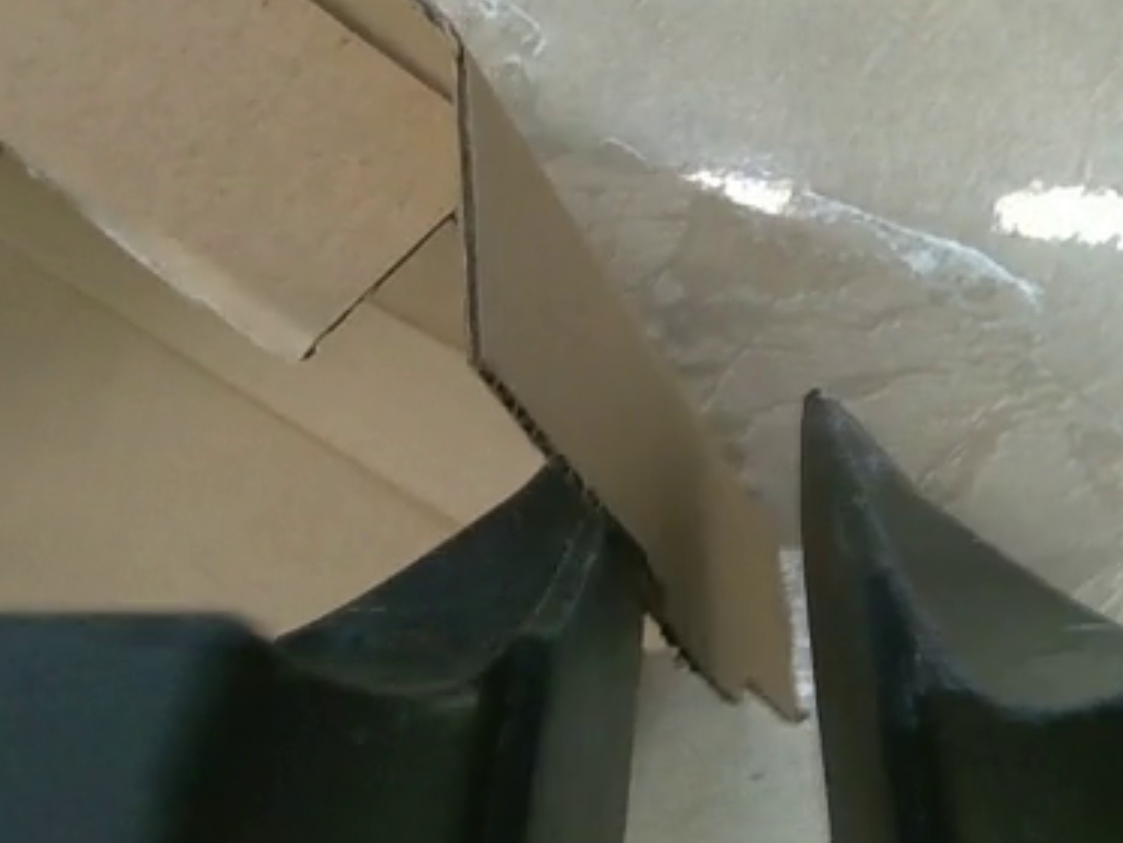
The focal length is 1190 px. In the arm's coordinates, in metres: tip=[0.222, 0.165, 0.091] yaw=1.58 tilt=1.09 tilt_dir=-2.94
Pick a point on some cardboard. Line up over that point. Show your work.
Cardboard: at (257, 308)
Spot straight below the gripper: (872, 445)
Error right in the picture ≈ -0.024 m
Error up in the picture ≈ 0.008 m
Picture right, in the arm's axes = (cos(yaw), sin(yaw)) = (cos(1.58), sin(1.58)) = (-0.009, 1.000)
Picture up, in the arm's axes = (-sin(yaw), cos(yaw)) = (-1.000, -0.009)
Move = error right × picture right + error up × picture up = -0.024 × (-0.009, 1.000) + 0.008 × (-1.000, -0.009) = (-0.008, -0.024) m
Goal = tip + move = (0.222, 0.165) + (-0.008, -0.024) = (0.214, 0.141) m
Length of the move = √((-0.008)² + (-0.024)²) = 0.025 m
Already lined up (within 0.02 m)? 0.025 ≥ 0.02, so no
